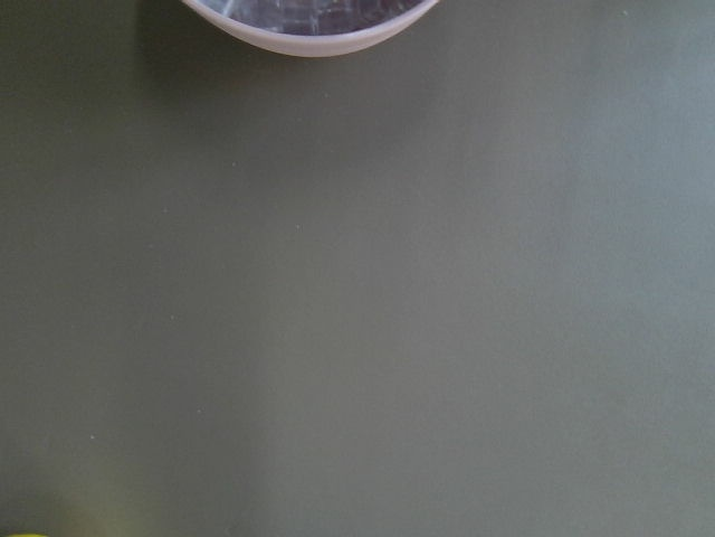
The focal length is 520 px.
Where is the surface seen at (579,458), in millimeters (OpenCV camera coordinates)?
(154, 133, 360)

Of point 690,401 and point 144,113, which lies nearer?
point 144,113

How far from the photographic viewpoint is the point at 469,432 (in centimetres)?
35.4

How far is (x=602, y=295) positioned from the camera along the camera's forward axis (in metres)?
0.35

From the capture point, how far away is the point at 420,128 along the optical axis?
34.1 cm

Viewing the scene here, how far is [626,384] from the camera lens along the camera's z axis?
36.0cm

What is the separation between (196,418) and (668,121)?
376 millimetres

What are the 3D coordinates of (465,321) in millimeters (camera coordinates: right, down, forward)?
(72, 37, 350)

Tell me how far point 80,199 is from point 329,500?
0.26 m

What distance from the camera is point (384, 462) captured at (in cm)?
35.1

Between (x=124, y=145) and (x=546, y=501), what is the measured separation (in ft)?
1.22

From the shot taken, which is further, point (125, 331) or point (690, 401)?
point (690, 401)

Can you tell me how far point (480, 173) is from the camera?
1.132 feet

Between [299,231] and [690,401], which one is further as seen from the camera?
[690,401]

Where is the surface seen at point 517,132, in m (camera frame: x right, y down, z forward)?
(0.106, -0.090, 0.345)

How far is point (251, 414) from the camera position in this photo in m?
0.34

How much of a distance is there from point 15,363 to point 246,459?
16.1cm

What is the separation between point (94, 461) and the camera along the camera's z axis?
0.34 m

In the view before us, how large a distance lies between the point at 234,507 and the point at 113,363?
0.409 feet

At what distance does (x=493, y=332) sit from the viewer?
0.35 metres

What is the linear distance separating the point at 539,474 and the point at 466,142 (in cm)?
23.4
